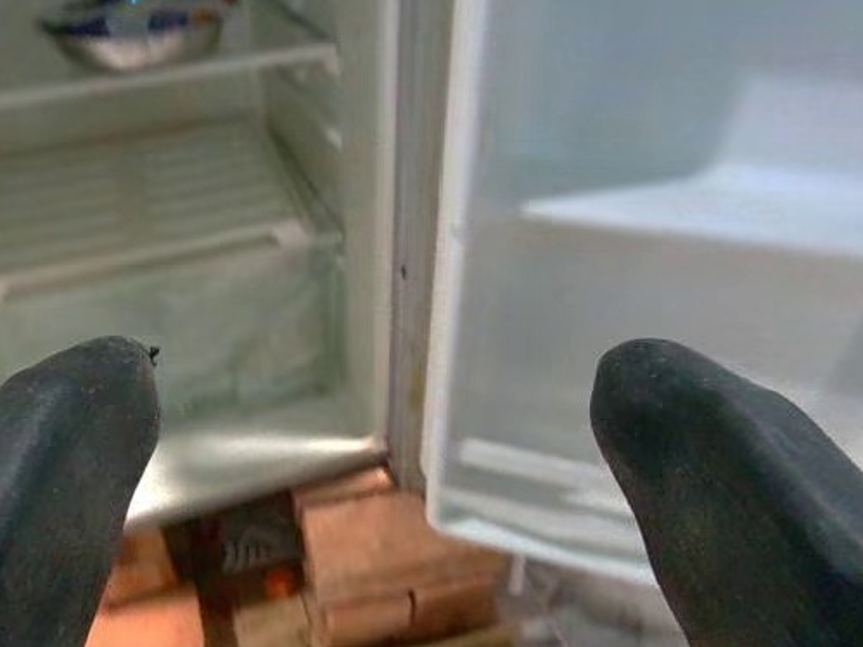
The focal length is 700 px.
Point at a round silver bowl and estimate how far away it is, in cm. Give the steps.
Position in the image: (132, 25)
Endpoints: (51, 39), (226, 18)
Apparent size = sqrt((226 - 51)^2 + (39 - 18)^2) = 176 px
Physical size ≈ 13.3 cm
Distance = focal length * physical size / apparent size = 700 * 13.3 / 176 = 52.9 cm
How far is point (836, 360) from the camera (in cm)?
49.0
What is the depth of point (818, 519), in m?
0.062
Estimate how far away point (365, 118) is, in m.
0.572
